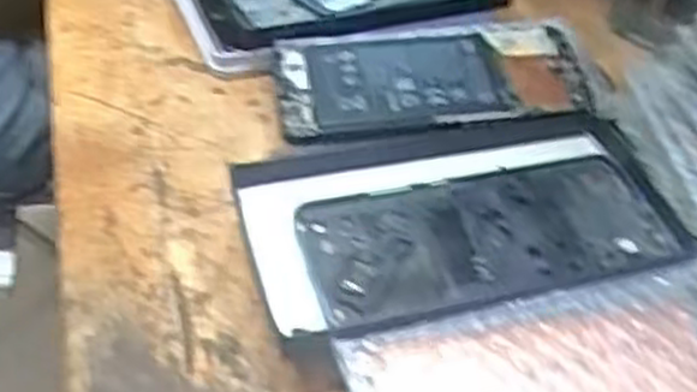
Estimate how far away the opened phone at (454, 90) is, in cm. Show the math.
Edges: (276, 94), (582, 64)
Real span parallel to the image plane ≈ 16.5 cm
Span in the image = √((582 − 276)² + (94 − 64)²) = 307 px
Focal length ≈ 910 px
Depth = focal length × real span ÷ span in the image = 910 × 16.5 ÷ 307 = 48.9 cm
